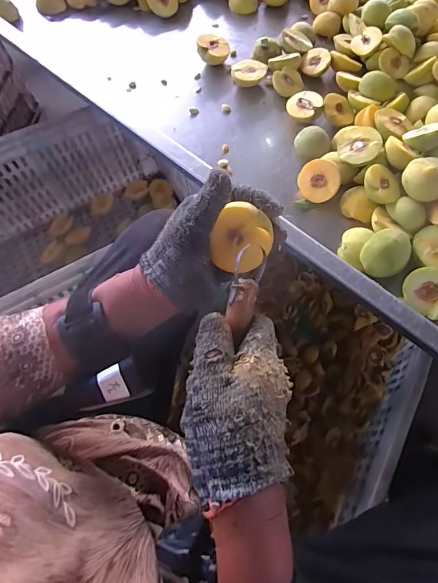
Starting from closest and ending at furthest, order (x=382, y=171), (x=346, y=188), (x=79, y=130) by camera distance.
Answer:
(x=382, y=171) → (x=346, y=188) → (x=79, y=130)

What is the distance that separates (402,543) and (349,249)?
0.301m

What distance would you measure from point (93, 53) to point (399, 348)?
0.833 metres

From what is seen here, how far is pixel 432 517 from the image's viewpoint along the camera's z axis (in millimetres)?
388

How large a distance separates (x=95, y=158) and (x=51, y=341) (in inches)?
29.15

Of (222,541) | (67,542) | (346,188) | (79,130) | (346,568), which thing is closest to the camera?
(222,541)

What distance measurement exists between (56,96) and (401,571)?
5.038ft

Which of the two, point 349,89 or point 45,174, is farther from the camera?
point 45,174

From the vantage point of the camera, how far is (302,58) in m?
0.645

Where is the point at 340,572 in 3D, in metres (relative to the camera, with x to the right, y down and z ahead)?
(0.116, 0.245, 0.386)

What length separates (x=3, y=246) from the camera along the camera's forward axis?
3.480ft

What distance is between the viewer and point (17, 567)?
0.815ft

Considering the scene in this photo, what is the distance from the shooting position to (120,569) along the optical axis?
30.0 centimetres

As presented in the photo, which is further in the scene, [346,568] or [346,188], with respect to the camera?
[346,188]

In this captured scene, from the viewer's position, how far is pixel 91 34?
0.751 meters

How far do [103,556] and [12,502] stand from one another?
74 mm

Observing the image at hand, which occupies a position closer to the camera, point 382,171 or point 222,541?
point 222,541

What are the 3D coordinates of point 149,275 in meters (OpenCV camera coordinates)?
(-0.053, -0.019, 0.325)

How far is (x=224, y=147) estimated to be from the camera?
1.943 ft

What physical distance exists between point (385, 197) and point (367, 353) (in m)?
0.364

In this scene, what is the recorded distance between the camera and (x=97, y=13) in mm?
775

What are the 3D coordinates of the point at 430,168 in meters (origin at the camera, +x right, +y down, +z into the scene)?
(0.268, -0.157, 0.423)

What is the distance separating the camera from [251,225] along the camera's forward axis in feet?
1.008
